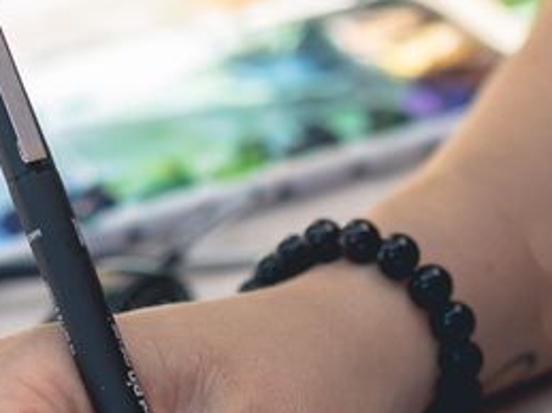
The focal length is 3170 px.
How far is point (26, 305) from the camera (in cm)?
73.8
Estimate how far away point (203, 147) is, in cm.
79.2
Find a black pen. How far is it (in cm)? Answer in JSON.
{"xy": [54, 241], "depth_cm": 61.0}
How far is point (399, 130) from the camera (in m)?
0.798
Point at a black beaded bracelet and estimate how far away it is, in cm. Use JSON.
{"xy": [423, 296], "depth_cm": 66.9}
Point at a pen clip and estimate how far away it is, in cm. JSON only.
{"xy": [7, 79], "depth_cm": 61.6}
